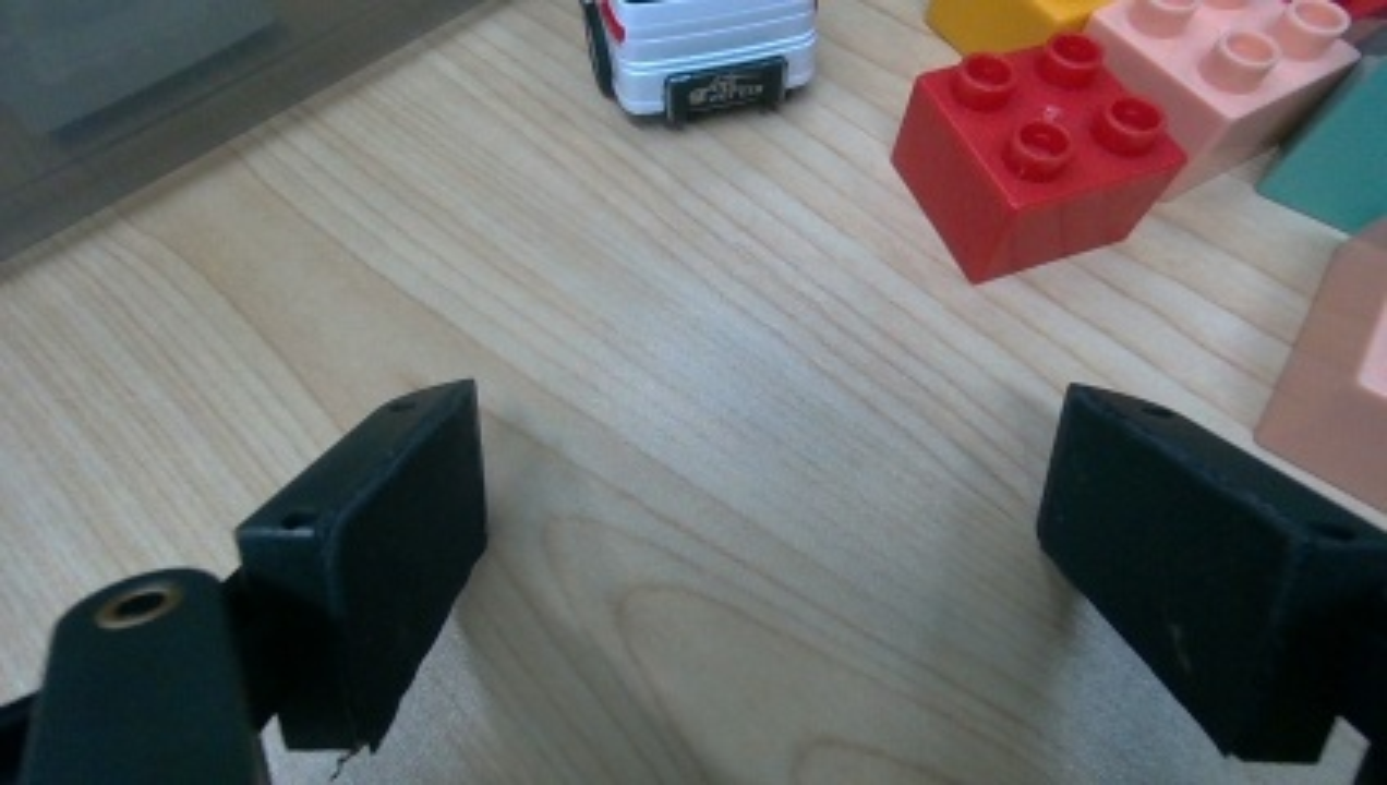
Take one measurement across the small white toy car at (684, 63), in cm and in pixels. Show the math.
Actual size: about 4.2 cm
Edge pixels: (593, 63), (812, 63)
Size in pixels = 812 - 593 = 219 px
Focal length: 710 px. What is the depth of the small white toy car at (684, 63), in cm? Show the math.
Distance = focal length * actual size / size in pixels = 710 * 4.2 / 219 = 13.6 cm
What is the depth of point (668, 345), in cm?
11.6
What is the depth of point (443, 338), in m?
0.117
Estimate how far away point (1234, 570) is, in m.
0.062
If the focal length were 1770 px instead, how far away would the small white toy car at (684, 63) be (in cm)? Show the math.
Distance = focal length * actual size / size in pixels = 1770 * 4.2 / 219 = 33.9 cm
